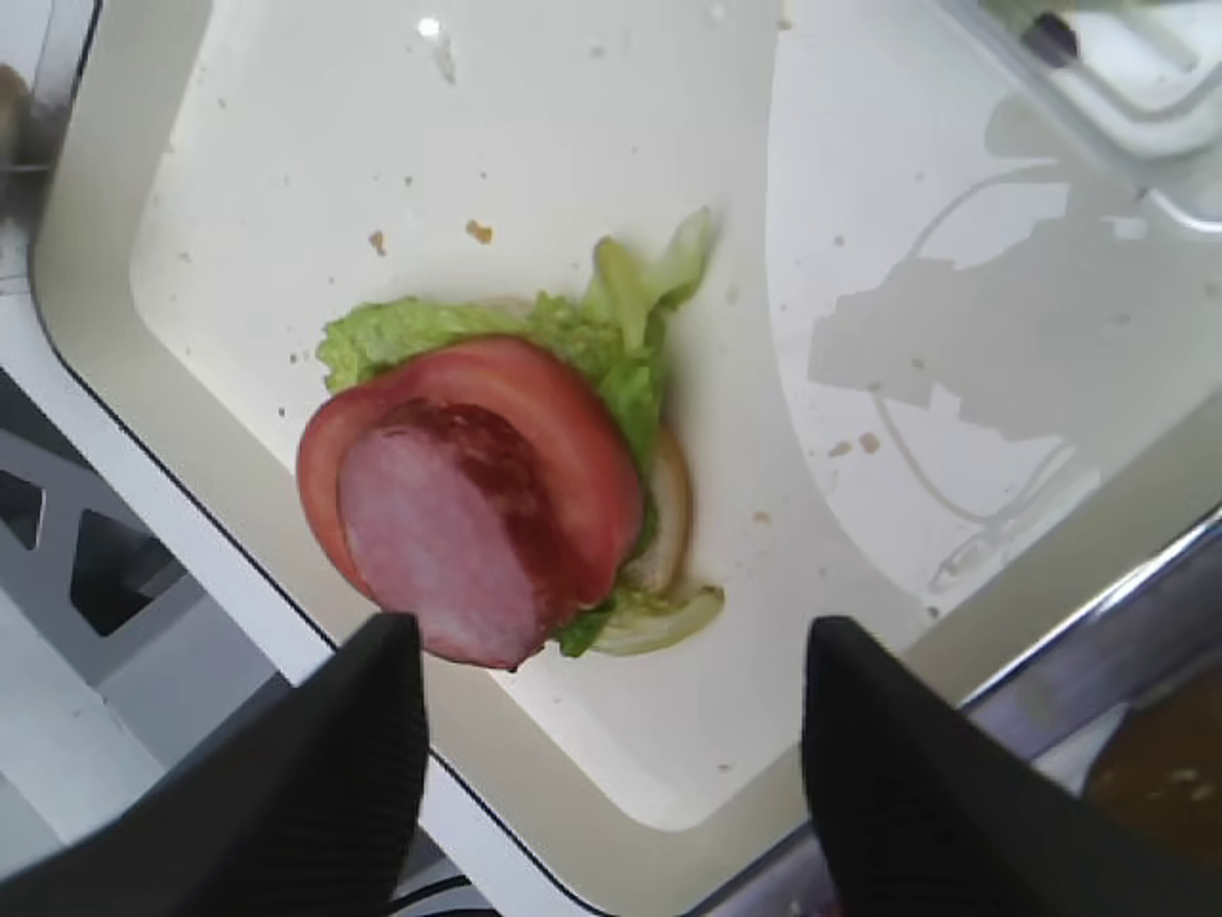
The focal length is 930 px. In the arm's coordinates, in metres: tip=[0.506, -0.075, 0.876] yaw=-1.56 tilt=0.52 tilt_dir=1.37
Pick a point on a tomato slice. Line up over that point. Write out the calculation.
Tomato slice: pixel (506, 377)
Where the gripper would land: (833, 476)
Offset right in the image ≈ -0.057 m
Offset up in the image ≈ 0.023 m
Image right, in the arm's axes = (cos(yaw), sin(yaw)) = (cos(-1.56), sin(-1.56)) = (0.011, -1.000)
Image up, in the arm's axes = (-sin(yaw), cos(yaw)) = (1.000, 0.011)
Move = offset right × image right + offset up × image up = -0.057 × (0.011, -1.000) + 0.023 × (1.000, 0.011) = (0.022, 0.057) m
New position = tip + move = (0.506, -0.075) + (0.022, 0.057) = (0.528, -0.018) m
Distance to move = √(0.022² + 0.057²) = 0.061 m
Already lined up (within 0.02 m)? 0.061 ≥ 0.02, so no
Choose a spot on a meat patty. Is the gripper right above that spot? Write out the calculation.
Meat patty: pixel (451, 530)
Where the gripper would land: (833, 476)
Offset right in the image ≈ -0.063 m
Offset up in the image ≈ -0.007 m
Image right, in the arm's axes = (cos(yaw), sin(yaw)) = (cos(-1.56), sin(-1.56)) = (0.011, -1.000)
Image up, in the arm's axes = (-sin(yaw), cos(yaw)) = (1.000, 0.011)
Move = offset right × image right + offset up × image up = -0.063 × (0.011, -1.000) + (-0.007) × (1.000, 0.011) = (-0.008, 0.063) m
New position = tip + move = (0.506, -0.075) + (-0.008, 0.063) = (0.498, -0.012) m
Distance to move = √((-0.008)² + 0.063²) = 0.064 m
Lined up (within 0.02 m)? 0.064 ≥ 0.02, so no
